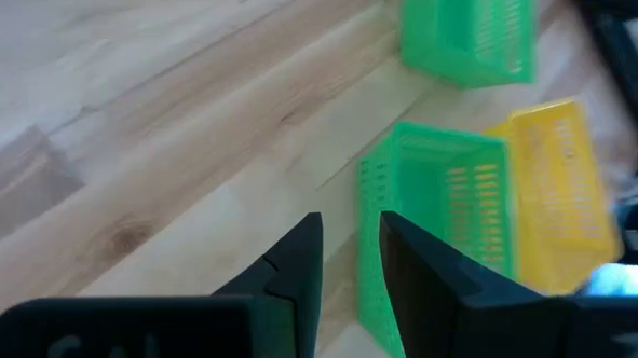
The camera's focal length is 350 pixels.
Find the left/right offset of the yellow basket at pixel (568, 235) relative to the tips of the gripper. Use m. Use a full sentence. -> The TCP must translate sideways to align with the yellow basket at pixel (568, 235), by 0.241 meters right.
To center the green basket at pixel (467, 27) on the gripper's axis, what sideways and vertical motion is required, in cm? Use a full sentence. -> To line the gripper up with the green basket at pixel (467, 27) in its own frame, it should move 13.9 centimeters right and 6.9 centimeters up.
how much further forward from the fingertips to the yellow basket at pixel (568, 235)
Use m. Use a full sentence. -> The approach depth from the fingertips to the yellow basket at pixel (568, 235) is about 0.209 meters.
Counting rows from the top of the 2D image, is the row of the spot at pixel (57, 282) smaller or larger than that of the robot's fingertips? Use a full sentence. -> The row number is larger for the spot at pixel (57, 282).
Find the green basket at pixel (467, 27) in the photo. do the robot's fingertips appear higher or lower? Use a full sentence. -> In the photo, the robot's fingertips appear lower than the green basket at pixel (467, 27).
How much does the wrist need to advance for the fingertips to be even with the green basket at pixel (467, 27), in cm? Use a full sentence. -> The along-axis distance from the fingertips to the green basket at pixel (467, 27) works out to 28.1 centimeters.
